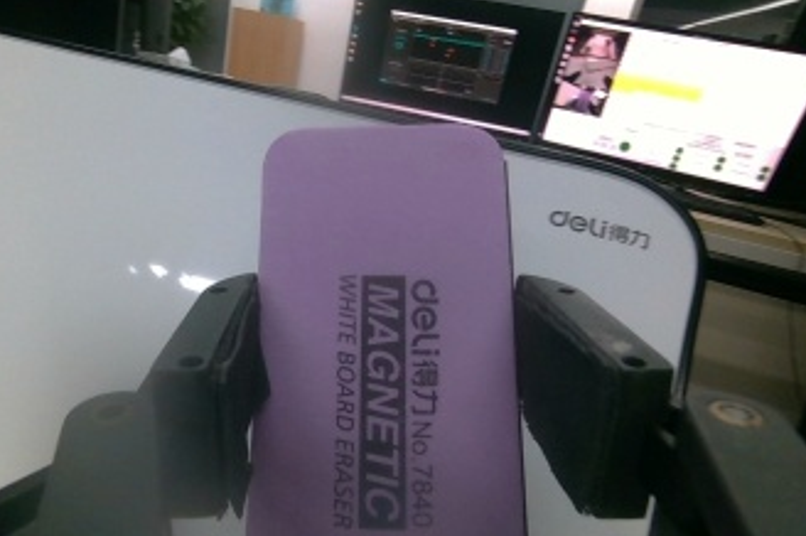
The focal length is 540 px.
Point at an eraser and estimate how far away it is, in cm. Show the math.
Location: (387, 485)
Endpoints: (264, 351), (512, 351)
Size in pixels = 512 - 264 = 248 px
Real size ~ 4.3 cm
Depth = focal length * real size / size in pixels = 540 * 4.3 / 248 = 9.4 cm
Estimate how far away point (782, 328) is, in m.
1.104
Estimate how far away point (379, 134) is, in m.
0.097
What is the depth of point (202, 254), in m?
0.177
